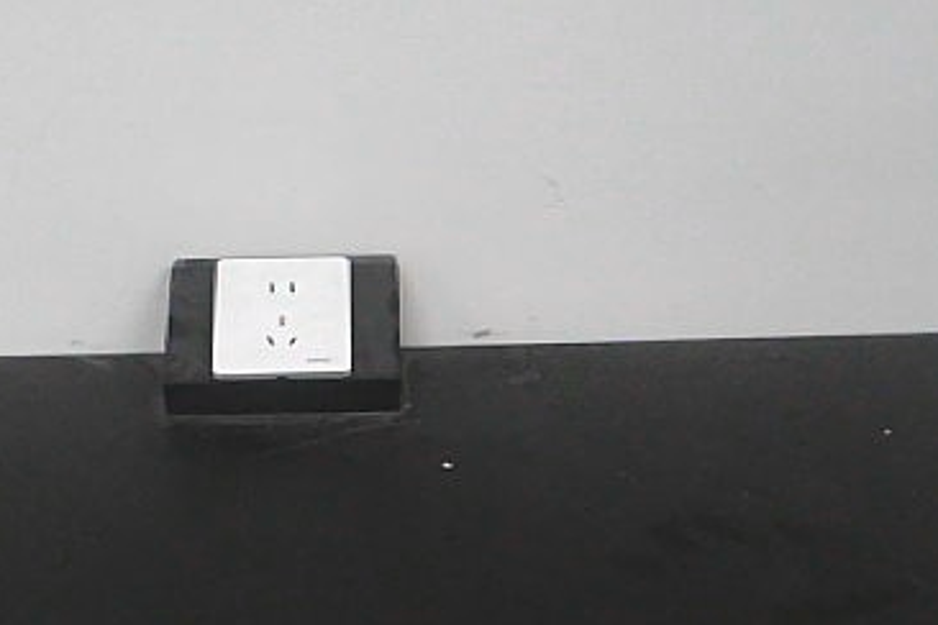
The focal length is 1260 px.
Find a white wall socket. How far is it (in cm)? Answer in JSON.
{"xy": [283, 313], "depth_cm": 78.2}
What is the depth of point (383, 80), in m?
0.76
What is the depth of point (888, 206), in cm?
80.2
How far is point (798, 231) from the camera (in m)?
0.81
